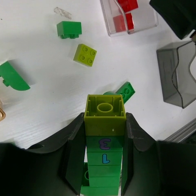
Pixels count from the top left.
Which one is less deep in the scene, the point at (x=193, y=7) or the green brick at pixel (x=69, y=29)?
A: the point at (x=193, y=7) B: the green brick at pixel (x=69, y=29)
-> A: the point at (x=193, y=7)
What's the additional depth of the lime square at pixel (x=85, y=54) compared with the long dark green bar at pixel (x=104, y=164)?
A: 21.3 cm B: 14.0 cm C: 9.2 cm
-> B: 14.0 cm
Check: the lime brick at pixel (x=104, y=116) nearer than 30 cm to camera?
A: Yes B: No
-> A: Yes
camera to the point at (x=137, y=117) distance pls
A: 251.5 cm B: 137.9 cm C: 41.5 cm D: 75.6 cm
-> C: 41.5 cm
